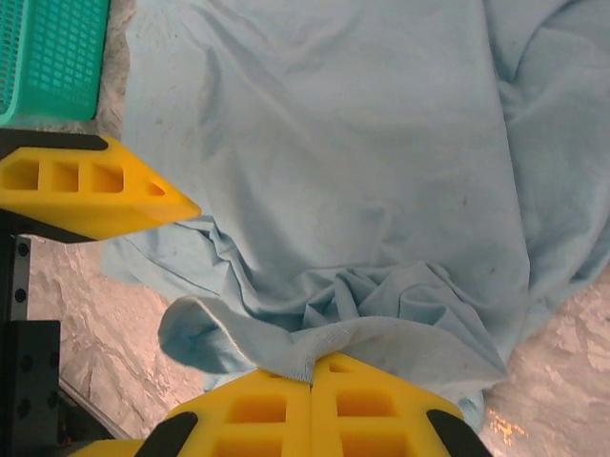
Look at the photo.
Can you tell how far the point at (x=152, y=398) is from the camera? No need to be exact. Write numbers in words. Four hundred twelve millimetres.
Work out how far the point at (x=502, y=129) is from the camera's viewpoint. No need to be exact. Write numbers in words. Two hundred fourteen millimetres.
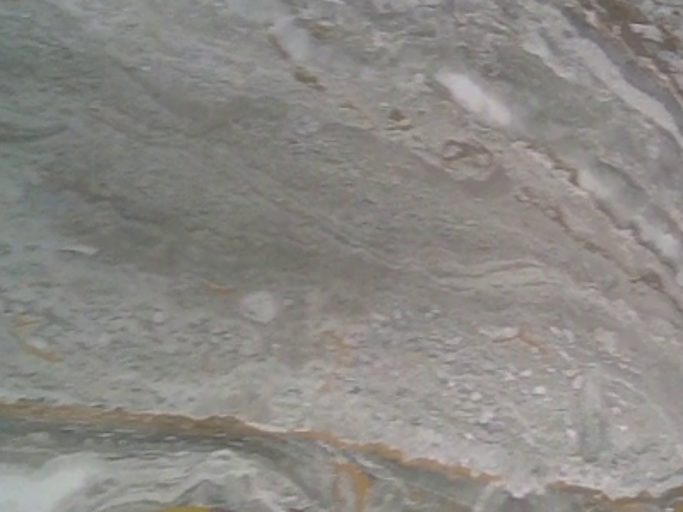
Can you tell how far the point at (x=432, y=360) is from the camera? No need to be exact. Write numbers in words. Two hundred twenty millimetres.
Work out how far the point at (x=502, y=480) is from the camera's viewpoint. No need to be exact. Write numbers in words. Two hundred thirteen millimetres.
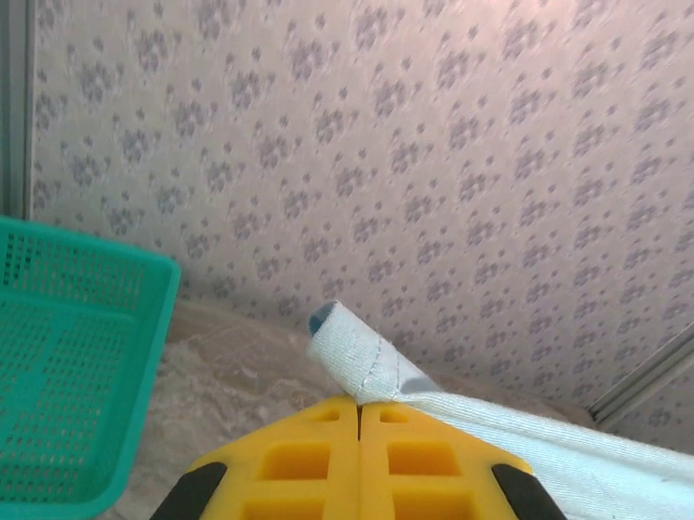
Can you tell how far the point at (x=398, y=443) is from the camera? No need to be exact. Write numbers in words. Seventy-one millimetres.
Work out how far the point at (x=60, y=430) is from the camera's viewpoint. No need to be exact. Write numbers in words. Four hundred seventy-four millimetres.
